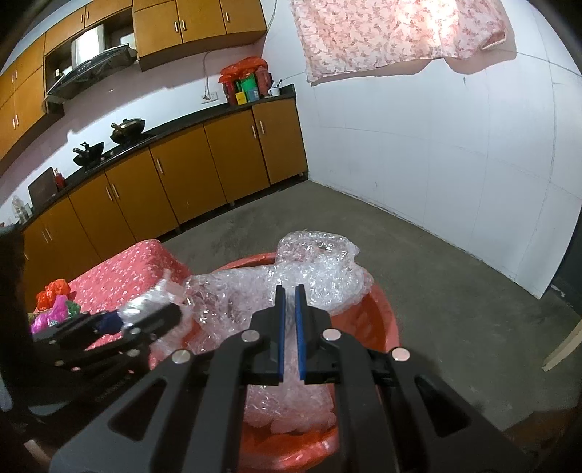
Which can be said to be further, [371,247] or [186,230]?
[186,230]

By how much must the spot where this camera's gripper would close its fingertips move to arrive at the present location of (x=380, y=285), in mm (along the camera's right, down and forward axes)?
(371, 160, 726)

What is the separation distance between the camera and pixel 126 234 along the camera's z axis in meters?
1.367

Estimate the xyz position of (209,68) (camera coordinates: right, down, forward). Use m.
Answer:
(-0.770, -1.607, 1.568)

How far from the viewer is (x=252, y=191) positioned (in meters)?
1.761

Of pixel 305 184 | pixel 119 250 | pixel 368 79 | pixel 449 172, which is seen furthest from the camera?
pixel 305 184

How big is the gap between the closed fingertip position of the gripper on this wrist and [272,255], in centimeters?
19.5

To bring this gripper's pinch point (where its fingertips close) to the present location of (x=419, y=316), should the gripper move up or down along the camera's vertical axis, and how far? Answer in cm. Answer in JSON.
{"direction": "down", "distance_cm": 25.0}

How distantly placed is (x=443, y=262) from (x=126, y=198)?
197.5 cm

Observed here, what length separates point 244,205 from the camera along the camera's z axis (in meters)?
1.776

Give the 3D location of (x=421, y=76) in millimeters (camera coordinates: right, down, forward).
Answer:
(571, -699, 653)

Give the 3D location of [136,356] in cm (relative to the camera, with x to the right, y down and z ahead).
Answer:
(-8.0, 6.2, 8.3)

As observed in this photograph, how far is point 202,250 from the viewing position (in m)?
1.347

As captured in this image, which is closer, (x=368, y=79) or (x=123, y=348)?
(x=123, y=348)

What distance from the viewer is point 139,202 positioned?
1.339 meters

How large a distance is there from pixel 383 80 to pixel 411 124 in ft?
0.881

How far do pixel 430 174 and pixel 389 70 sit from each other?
1.801 ft

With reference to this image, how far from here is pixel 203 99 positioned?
5.550 ft

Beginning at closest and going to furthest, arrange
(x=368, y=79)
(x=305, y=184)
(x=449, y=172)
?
(x=449, y=172)
(x=368, y=79)
(x=305, y=184)

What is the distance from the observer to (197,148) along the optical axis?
1.404 metres

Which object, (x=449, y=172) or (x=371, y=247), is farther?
(x=371, y=247)

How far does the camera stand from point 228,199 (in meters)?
1.697

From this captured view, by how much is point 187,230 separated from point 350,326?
1623 mm

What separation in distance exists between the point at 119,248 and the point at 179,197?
0.657m

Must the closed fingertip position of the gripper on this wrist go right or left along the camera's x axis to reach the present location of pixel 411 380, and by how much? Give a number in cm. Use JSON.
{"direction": "right", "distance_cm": 3.7}

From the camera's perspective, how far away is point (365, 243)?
3.622 ft

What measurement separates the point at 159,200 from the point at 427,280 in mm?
1717
